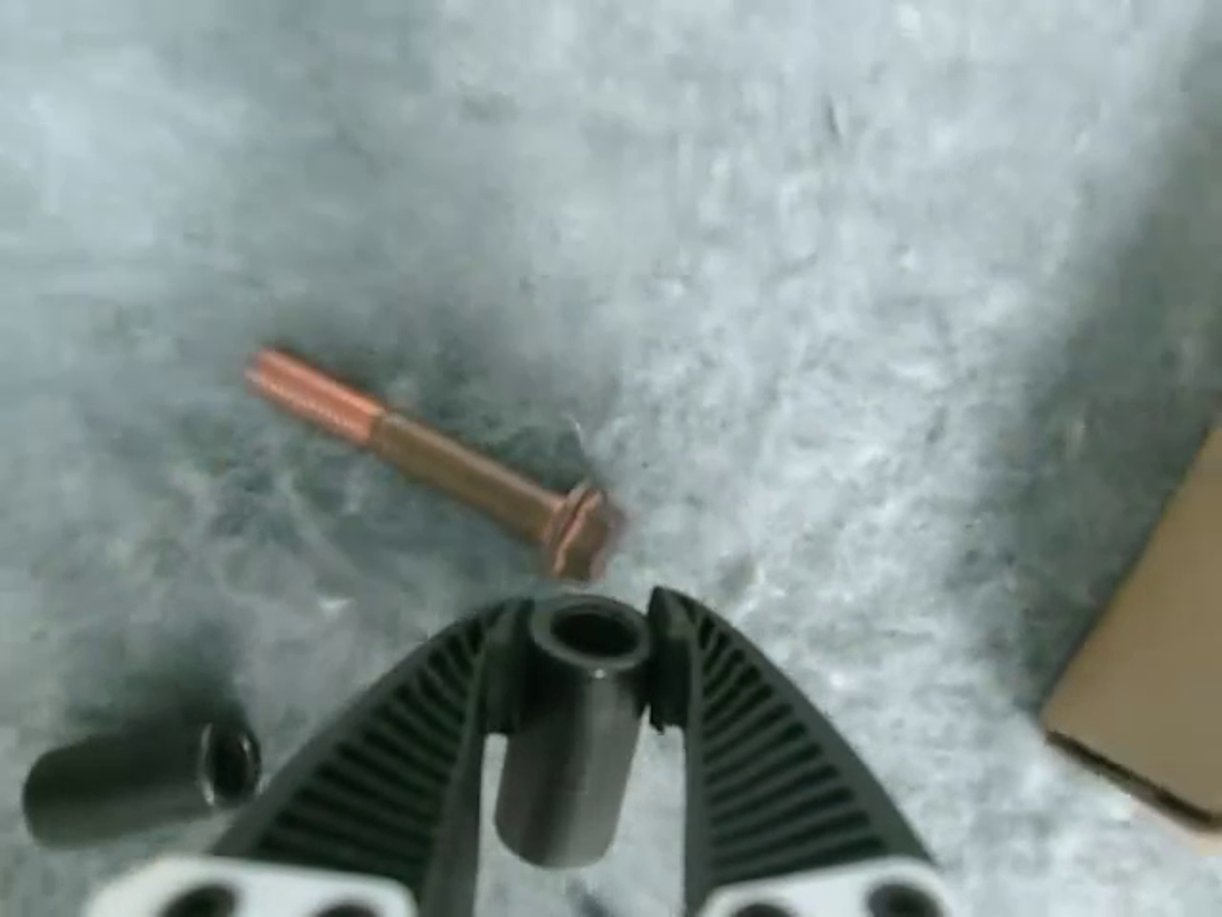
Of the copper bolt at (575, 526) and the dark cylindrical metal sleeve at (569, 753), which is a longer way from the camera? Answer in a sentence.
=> Between the copper bolt at (575, 526) and the dark cylindrical metal sleeve at (569, 753), the one lying at greater depth is the copper bolt.
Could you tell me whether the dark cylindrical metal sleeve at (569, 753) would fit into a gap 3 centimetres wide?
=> Yes
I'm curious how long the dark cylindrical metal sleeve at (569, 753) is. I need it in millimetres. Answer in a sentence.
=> Measured end to end, the dark cylindrical metal sleeve at (569, 753) is approximately 37 millimetres.
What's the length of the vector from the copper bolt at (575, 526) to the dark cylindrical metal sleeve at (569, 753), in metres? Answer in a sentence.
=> The copper bolt at (575, 526) and the dark cylindrical metal sleeve at (569, 753) sit about 0.041 metres from each other.
